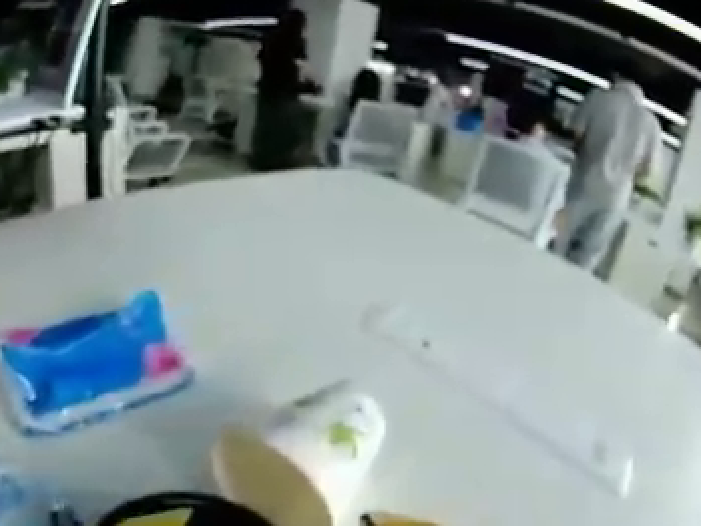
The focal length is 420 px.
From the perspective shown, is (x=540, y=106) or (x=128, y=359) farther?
(x=540, y=106)

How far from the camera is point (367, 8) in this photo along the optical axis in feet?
14.479

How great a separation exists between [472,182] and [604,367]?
1630 mm

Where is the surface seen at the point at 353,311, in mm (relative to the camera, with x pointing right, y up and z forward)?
(3, -48, 413)

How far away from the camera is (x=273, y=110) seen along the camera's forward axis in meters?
3.228

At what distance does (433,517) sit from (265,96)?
340.1cm

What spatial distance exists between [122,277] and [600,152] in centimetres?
249.0

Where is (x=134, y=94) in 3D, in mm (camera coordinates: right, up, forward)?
(-2289, 1991, 4026)

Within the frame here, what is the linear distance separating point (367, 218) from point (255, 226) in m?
0.204

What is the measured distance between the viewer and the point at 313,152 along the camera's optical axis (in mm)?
3463

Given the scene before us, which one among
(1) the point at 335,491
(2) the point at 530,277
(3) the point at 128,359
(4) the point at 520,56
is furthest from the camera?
(4) the point at 520,56

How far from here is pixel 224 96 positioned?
161.78 inches

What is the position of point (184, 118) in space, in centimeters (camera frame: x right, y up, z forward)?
(-173.3, 164.4, 419.0)

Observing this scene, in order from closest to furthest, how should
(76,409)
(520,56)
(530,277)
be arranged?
(76,409) < (530,277) < (520,56)

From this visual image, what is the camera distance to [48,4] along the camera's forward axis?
118.34 inches

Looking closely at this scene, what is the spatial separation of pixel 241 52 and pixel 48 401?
4.809 m

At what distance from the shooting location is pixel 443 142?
183.60 inches

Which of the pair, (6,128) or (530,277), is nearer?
(6,128)

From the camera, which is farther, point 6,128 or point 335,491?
point 6,128

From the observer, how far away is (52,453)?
0.182 metres

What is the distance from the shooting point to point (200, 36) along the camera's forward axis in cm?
421.5

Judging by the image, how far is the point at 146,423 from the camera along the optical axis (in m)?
0.227

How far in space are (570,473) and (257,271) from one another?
36.0cm
